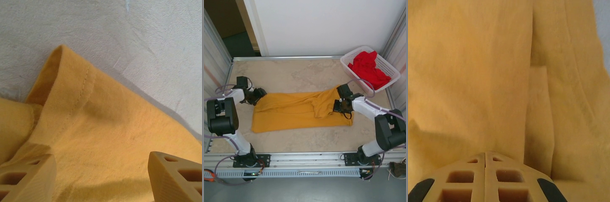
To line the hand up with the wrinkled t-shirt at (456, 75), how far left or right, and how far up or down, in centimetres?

left: 1.9; up: 3.9

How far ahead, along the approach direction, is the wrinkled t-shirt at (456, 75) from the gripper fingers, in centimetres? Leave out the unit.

3.2

